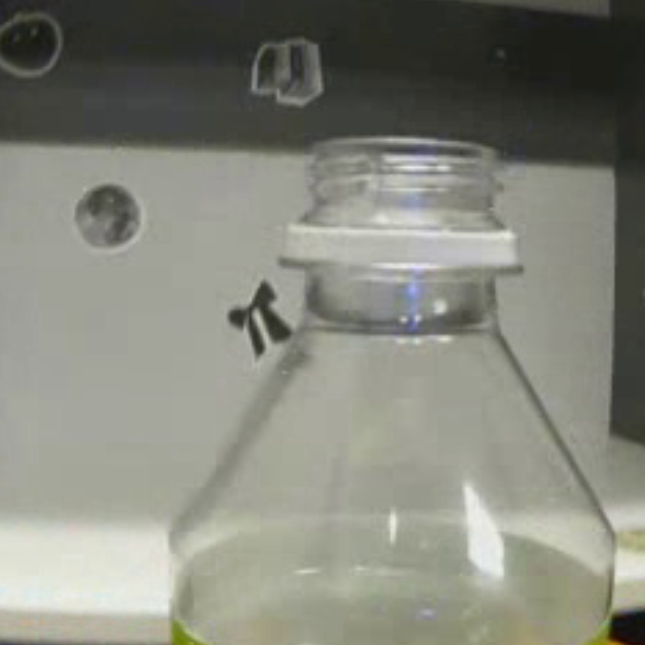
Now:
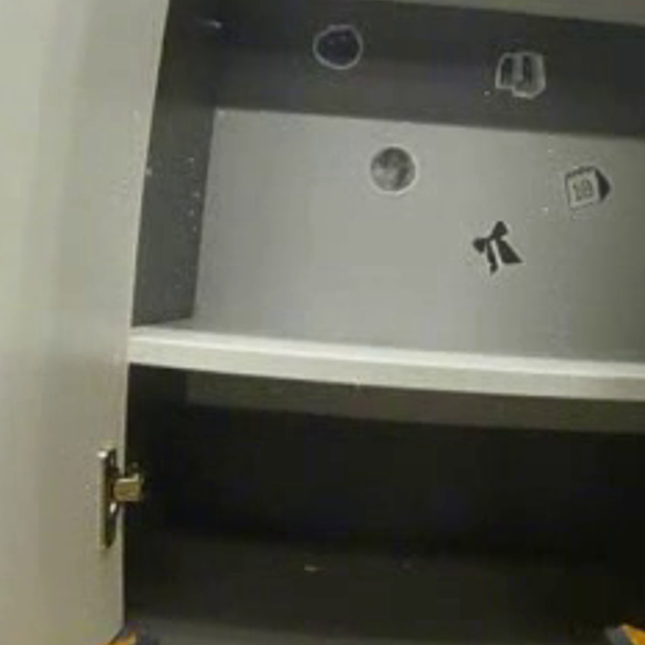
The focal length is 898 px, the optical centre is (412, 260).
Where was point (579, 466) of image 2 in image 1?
hidden
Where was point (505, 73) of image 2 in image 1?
[265, 71]
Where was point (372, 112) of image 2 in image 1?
[79, 135]
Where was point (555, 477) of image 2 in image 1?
hidden
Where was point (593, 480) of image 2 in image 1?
hidden
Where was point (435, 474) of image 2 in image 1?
hidden
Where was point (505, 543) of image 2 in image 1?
out of view
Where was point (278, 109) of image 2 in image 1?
out of view
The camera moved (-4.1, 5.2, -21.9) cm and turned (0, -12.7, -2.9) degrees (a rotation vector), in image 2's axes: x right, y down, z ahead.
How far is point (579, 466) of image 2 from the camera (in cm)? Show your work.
Same point in image 1: hidden, so can't triangulate
Estimated depth ≈ 70.3 cm
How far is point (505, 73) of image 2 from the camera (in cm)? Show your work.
Same point in image 1: (265, 71)
Lens distortion: too large to triangulate
Estimated depth ≈ 73.0 cm
